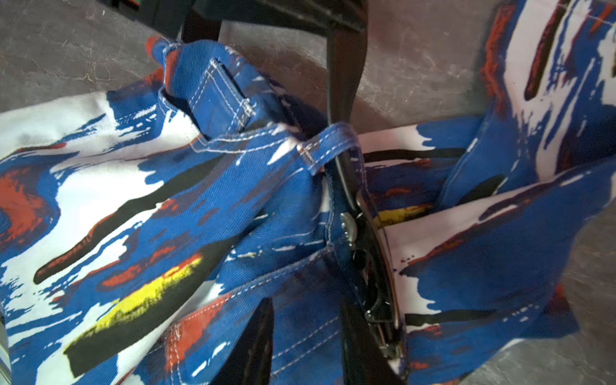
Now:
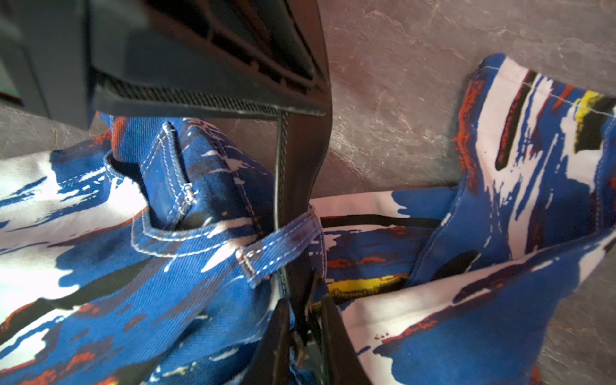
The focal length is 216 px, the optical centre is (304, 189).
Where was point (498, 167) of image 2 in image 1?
[527, 98]
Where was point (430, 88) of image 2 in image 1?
[455, 21]
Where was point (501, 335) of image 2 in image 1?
[527, 248]
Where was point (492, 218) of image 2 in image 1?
[520, 143]
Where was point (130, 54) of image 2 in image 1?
moved
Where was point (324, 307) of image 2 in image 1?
moved
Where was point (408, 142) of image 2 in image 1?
[432, 79]
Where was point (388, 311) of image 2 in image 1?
[414, 234]
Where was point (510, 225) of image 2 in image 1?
[539, 154]
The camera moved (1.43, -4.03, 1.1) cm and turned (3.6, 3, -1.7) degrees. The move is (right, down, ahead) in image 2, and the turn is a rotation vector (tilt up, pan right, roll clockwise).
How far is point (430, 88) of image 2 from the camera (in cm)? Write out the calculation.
Match in image 1: (455, 21)
Lens distortion: small, but non-square pixels can throw off triangulation
Depth by eye ≈ 21.5 cm
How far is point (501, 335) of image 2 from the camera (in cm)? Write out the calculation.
Match in image 1: (527, 248)
Lens distortion: small, but non-square pixels can throw off triangulation
Depth by eye ≈ 14.9 cm
